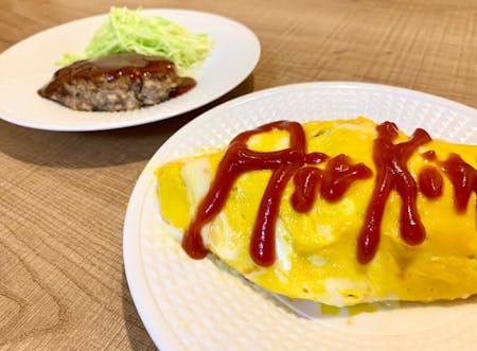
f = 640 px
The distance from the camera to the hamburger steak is 48 cm.
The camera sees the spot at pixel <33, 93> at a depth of 50 cm.
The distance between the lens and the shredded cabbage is 57 cm.
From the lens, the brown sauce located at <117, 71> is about 48 cm away.
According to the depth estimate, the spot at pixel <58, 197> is 43 cm from the camera.
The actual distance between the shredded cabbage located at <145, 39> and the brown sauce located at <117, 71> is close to 10 cm.
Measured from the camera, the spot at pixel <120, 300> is 37 cm away.
